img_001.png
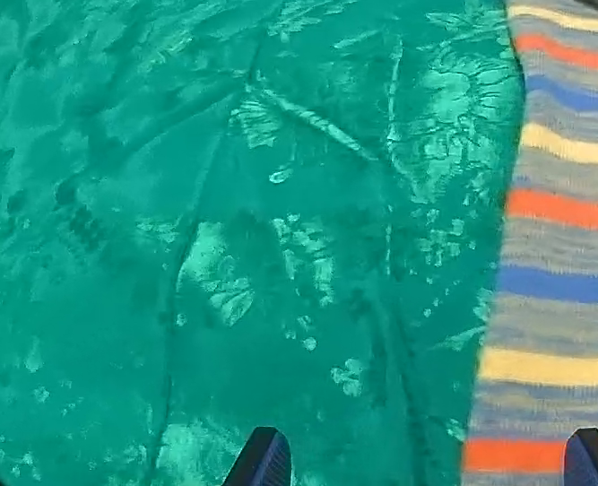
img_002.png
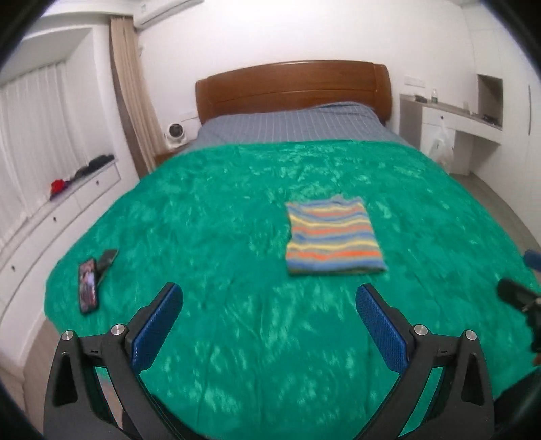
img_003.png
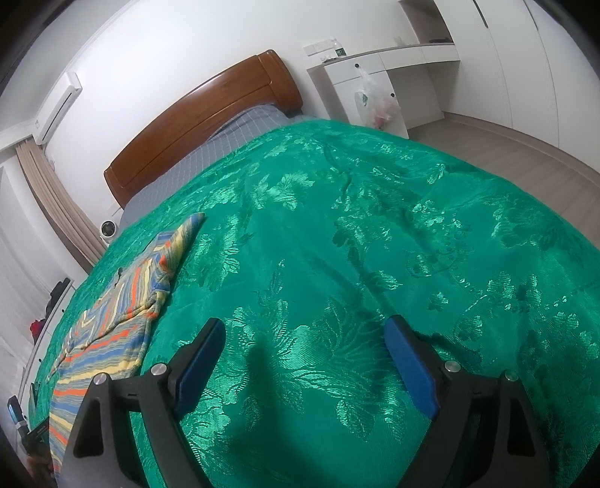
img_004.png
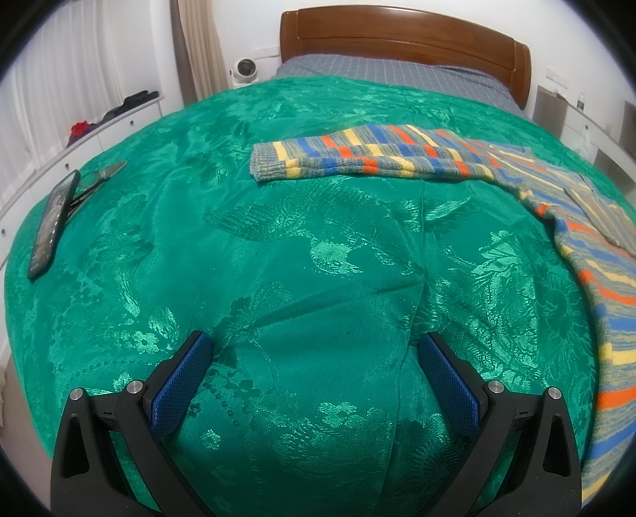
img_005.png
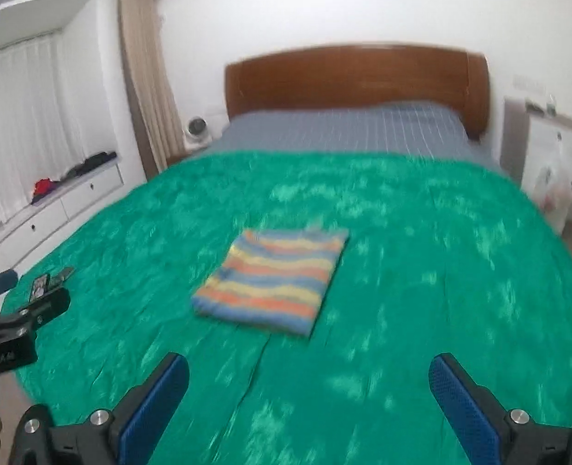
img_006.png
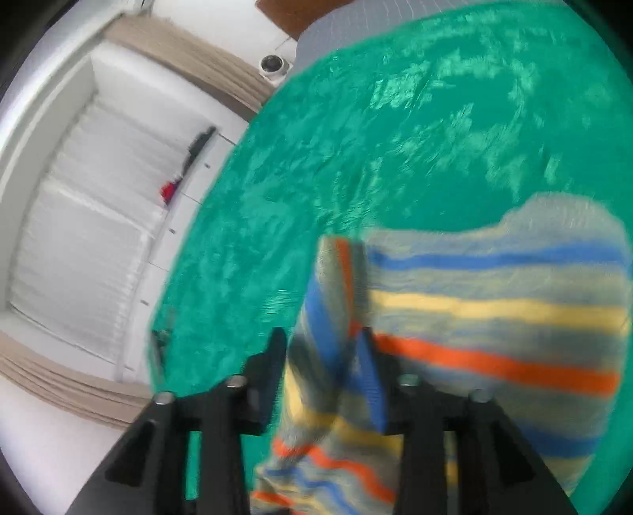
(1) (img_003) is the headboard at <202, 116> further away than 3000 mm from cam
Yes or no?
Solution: No.
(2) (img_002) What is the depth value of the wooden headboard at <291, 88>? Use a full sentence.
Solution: The estimated depth of the wooden headboard at <291, 88> from the camera is 1538 mm.
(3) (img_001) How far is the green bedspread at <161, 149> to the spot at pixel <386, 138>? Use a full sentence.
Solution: The green bedspread at <161, 149> and the spot at pixel <386, 138> are 103 mm apart.
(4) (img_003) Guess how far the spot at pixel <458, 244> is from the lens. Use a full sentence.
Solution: The camera's distance to the spot at pixel <458, 244> comes out to 107 mm.
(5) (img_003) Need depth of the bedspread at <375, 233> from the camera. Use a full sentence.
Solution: From where the picture was taken, the bedspread at <375, 233> is about 147 mm away.
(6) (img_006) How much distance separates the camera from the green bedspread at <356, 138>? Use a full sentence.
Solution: The estimated depth of the green bedspread at <356, 138> from the camera is 248 mm.
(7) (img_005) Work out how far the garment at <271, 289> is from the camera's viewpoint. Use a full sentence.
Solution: The garment at <271, 289> is at a depth of 407 mm.
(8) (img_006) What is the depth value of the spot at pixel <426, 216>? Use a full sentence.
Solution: The picture puts the spot at pixel <426, 216> at a depth of 153 mm.
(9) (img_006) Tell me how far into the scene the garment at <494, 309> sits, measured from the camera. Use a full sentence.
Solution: The camera's distance to the garment at <494, 309> comes out to 93 mm.
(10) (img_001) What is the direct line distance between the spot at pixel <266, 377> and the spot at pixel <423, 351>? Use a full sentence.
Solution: The spot at pixel <266, 377> and the spot at pixel <423, 351> are 52 mm apart.
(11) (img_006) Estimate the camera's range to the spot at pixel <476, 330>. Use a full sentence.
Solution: The camera is separated from the spot at pixel <476, 330> by 95 mm.
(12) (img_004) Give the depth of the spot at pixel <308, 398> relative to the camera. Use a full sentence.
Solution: The distance from the camera to the spot at pixel <308, 398> is 75 mm.
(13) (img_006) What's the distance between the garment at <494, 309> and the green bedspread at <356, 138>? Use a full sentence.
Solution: The actual distance between the garment at <494, 309> and the green bedspread at <356, 138> is close to 234 mm.
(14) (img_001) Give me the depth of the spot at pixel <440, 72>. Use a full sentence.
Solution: The picture puts the spot at pixel <440, 72> at a depth of 216 mm.
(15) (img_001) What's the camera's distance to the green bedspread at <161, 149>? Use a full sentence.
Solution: The estimated depth of the green bedspread at <161, 149> from the camera is 243 mm.
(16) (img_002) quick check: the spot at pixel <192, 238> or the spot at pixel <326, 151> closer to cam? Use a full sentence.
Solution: Comparing the spot at pixel <192, 238> and the spot at pixel <326, 151>, the smaller distance from the camera belongs to the spot at pixel <192, 238>.
